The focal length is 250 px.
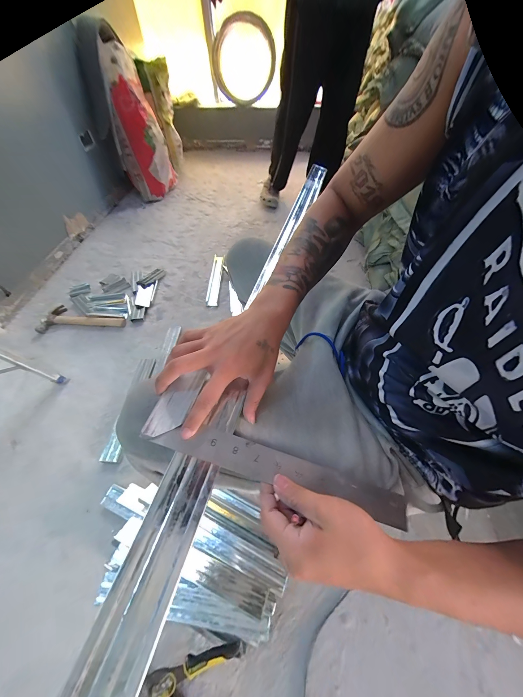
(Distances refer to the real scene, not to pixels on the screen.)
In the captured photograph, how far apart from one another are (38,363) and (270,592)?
969 mm

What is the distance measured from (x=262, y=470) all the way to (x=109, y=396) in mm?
724

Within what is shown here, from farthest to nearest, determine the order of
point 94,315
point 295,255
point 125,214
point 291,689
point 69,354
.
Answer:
point 125,214 → point 94,315 → point 69,354 → point 291,689 → point 295,255

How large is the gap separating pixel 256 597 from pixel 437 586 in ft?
1.404

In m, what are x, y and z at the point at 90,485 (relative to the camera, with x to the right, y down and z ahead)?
(-0.452, 0.361, 0.654)

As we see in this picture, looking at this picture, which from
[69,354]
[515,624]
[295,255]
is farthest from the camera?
[69,354]

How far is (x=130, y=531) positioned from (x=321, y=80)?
5.479 feet

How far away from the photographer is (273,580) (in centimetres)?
49.3

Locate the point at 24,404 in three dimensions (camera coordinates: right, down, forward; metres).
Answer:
(-0.762, 0.180, 0.798)

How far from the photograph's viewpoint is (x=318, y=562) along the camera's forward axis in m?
0.202

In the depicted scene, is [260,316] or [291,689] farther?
[291,689]

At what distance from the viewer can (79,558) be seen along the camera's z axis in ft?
1.870

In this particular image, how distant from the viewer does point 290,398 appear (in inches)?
13.86

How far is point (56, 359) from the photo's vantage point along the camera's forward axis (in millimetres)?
871

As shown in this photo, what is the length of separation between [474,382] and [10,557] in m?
0.958

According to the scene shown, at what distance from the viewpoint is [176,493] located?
24.1 cm

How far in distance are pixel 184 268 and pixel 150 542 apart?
3.661 ft

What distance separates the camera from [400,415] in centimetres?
30.6

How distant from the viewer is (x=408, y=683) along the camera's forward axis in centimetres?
45.1

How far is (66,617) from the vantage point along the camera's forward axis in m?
0.511

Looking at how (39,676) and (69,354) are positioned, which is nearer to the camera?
(39,676)

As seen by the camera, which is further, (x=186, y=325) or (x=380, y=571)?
(x=186, y=325)

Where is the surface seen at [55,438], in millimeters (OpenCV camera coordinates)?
(-592, 261, 714)
